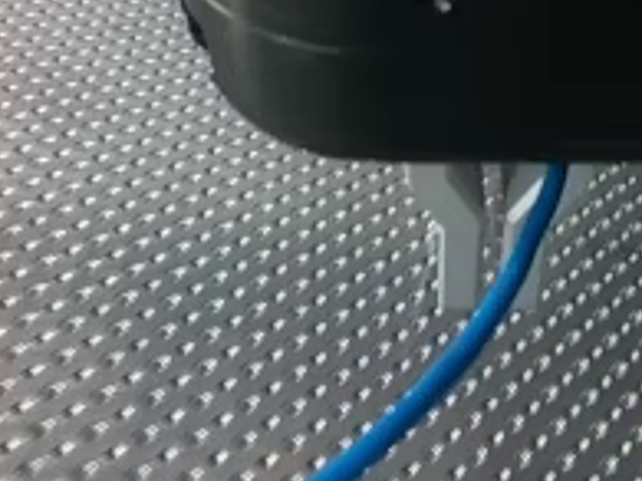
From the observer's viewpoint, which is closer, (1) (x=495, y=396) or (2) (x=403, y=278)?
(1) (x=495, y=396)

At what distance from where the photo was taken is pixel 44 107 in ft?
1.954

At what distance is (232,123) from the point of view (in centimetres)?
61.0

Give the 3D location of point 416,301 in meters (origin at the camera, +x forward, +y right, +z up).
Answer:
(0.503, 0.048, -0.031)

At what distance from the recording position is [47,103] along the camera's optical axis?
598 millimetres

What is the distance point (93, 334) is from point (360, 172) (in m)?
0.195

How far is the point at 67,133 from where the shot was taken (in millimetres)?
579

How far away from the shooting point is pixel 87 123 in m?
0.589

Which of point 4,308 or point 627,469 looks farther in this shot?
point 4,308

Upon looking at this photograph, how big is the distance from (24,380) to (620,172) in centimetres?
38.2

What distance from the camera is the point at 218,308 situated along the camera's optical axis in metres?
0.485

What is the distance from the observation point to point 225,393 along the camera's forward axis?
439mm

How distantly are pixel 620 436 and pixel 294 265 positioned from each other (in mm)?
182

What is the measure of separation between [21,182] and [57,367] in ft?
0.447

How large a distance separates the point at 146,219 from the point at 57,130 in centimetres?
9.1

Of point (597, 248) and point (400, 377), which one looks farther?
point (597, 248)

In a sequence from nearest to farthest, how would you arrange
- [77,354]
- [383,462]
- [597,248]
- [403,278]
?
[383,462]
[77,354]
[403,278]
[597,248]

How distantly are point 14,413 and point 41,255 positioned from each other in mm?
100

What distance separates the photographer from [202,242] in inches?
20.44

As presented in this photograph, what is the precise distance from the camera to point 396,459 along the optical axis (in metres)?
0.422

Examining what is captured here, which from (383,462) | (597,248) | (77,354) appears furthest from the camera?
(597,248)

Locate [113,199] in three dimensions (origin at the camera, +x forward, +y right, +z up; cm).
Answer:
(53.7, -10.8, 2.2)

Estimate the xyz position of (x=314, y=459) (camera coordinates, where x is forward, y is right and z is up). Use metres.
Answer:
(0.417, -0.003, -0.091)
